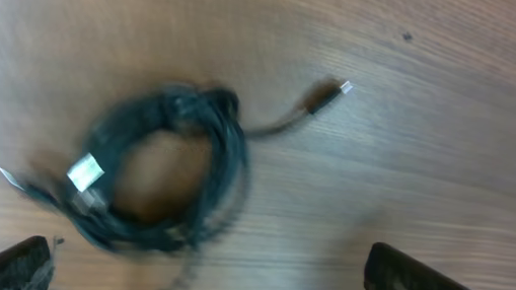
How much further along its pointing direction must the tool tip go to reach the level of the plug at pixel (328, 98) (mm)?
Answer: 123 mm
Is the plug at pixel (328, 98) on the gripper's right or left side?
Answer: Right
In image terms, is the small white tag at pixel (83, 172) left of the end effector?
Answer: Yes
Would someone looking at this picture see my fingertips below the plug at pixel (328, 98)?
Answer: Yes
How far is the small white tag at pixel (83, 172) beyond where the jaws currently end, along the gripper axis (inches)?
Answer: 3.0 in
